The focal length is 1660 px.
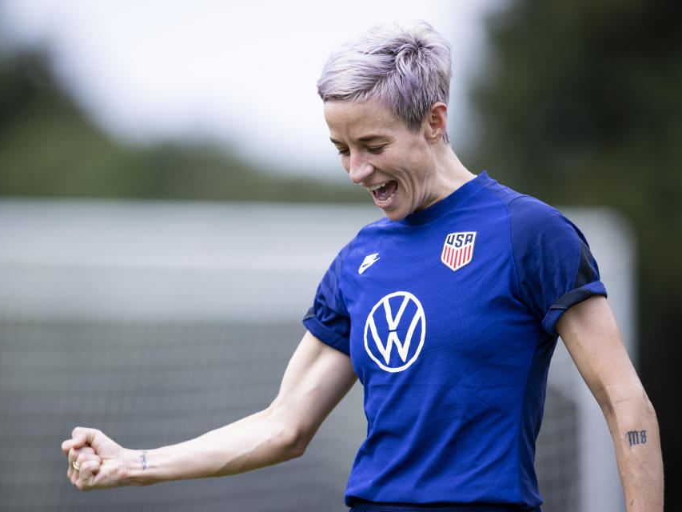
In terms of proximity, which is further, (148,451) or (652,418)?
(148,451)

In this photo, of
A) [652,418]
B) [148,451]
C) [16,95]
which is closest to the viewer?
[652,418]

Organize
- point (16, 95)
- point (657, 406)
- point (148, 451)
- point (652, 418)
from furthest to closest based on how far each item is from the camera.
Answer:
point (16, 95) → point (657, 406) → point (148, 451) → point (652, 418)

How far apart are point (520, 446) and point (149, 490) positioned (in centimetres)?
1819

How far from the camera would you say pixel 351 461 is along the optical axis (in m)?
18.8

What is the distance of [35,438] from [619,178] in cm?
1062

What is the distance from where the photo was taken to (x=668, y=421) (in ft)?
82.1

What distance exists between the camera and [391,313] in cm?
443

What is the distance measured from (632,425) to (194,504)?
16775mm

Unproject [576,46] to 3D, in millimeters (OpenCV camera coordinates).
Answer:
(3816, -3396, 26937)

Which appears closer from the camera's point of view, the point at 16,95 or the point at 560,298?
the point at 560,298

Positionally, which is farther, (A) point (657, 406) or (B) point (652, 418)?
(A) point (657, 406)

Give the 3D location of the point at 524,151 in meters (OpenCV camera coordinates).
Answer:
(3.11, -1.76, 28.14)

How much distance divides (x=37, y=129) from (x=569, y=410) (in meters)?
27.3

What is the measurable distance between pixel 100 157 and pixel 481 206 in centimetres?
3655

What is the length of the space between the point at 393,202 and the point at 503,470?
0.85 m

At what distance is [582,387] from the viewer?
14.6 meters

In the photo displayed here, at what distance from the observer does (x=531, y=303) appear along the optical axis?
4.14 m

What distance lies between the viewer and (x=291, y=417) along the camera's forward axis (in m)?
5.08

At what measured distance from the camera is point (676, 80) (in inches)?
1004

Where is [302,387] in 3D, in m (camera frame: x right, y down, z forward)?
(-0.12, 0.40, 5.10)

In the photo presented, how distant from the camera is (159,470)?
4.95 m

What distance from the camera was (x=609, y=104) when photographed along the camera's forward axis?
26.5 m
